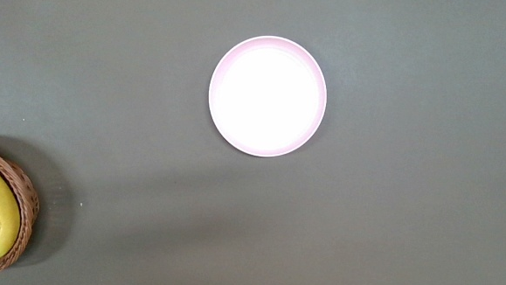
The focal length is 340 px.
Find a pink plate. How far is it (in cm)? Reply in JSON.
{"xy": [266, 94], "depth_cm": 57.3}
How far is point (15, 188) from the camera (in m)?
0.553
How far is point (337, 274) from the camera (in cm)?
64.7
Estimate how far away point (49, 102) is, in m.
0.593
